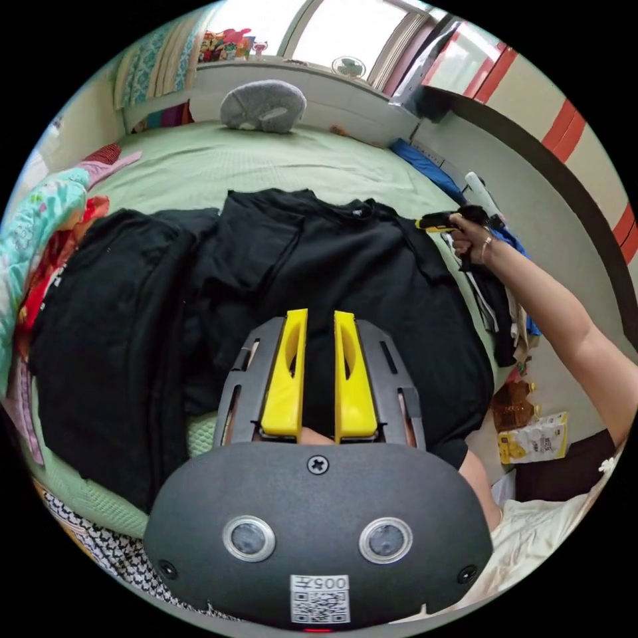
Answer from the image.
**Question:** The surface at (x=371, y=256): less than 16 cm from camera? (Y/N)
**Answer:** N.

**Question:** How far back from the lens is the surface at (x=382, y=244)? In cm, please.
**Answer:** 34.6 cm.

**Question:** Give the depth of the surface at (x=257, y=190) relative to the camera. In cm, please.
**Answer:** 33.5 cm.

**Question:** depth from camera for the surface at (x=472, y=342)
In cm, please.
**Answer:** 31.8 cm.

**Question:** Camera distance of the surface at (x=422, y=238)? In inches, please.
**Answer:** 15.5 in.

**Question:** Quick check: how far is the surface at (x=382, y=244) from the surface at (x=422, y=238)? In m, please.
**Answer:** 0.143 m.

